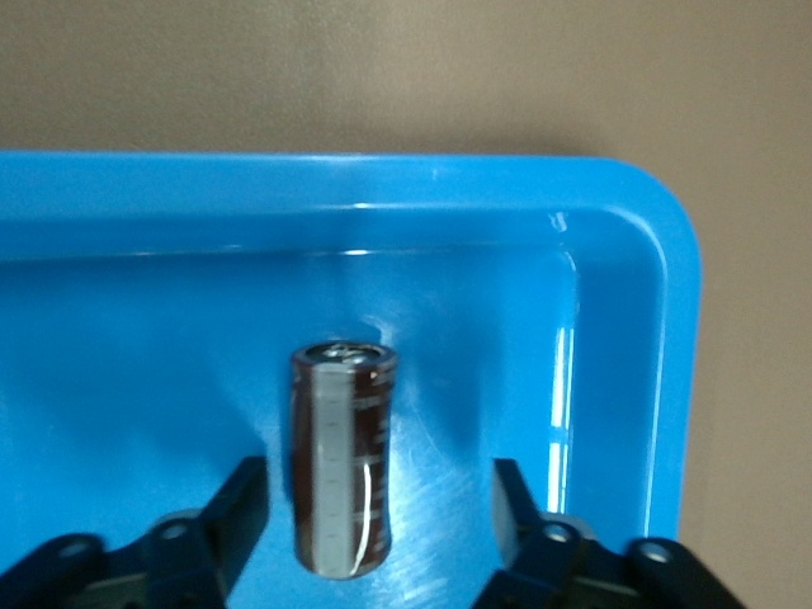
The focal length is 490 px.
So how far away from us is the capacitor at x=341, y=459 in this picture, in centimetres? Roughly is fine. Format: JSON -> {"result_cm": 13}
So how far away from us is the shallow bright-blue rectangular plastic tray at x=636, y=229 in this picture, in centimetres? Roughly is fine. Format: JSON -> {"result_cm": 14}
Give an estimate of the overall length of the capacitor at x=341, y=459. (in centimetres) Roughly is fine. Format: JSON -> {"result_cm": 7}
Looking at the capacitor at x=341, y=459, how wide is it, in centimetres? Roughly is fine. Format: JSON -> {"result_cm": 3}
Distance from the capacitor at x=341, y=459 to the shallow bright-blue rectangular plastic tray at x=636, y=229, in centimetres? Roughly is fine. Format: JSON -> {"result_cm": 10}
